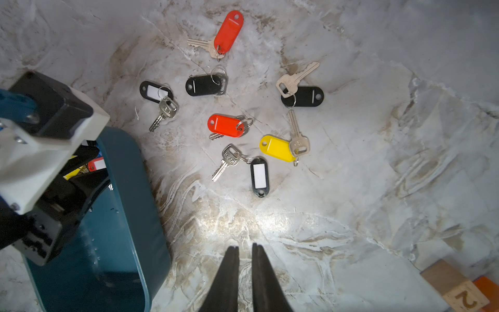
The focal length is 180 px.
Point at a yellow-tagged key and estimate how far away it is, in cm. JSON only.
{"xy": [274, 146], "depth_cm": 21.8}
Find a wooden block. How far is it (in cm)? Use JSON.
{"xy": [442, 276], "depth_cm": 19.2}
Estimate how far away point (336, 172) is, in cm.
21.3
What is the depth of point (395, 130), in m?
0.197
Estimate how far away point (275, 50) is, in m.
0.209
